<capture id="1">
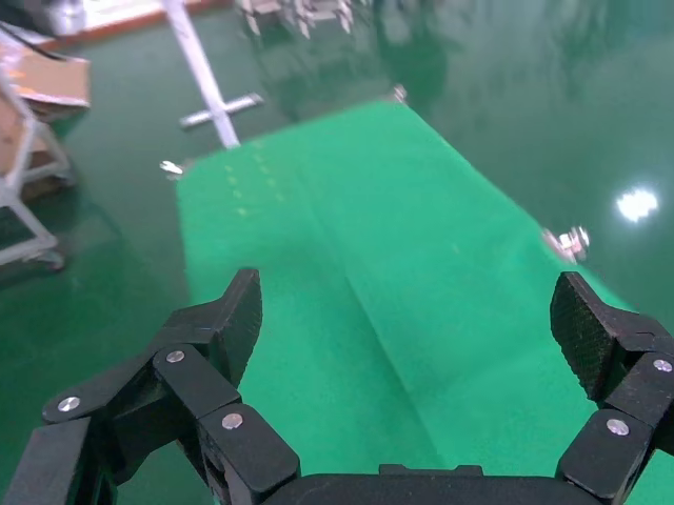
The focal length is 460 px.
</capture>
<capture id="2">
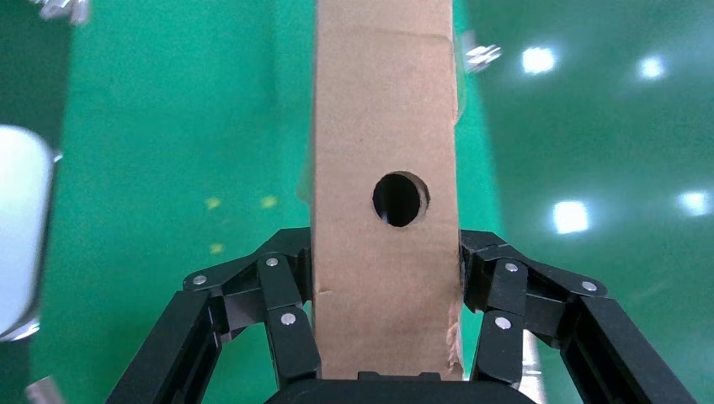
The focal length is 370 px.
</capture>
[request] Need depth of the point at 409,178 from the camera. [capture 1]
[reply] Approximately 98.8 centimetres.
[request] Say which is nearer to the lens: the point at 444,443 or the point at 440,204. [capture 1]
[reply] The point at 444,443 is closer.
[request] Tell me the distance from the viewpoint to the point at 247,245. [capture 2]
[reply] The depth is 51.0 centimetres.
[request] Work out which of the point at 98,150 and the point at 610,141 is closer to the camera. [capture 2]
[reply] the point at 98,150
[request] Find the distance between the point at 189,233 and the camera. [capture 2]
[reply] 50.0 centimetres or so.
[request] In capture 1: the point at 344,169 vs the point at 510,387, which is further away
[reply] My answer is the point at 344,169.
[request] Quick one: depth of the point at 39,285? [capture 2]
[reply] It's roughly 45.2 centimetres from the lens.
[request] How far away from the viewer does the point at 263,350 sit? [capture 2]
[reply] 48.2 centimetres.
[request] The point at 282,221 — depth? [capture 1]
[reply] It's roughly 100.8 centimetres from the lens.
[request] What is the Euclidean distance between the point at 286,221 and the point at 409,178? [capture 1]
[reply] It's about 27.9 centimetres.
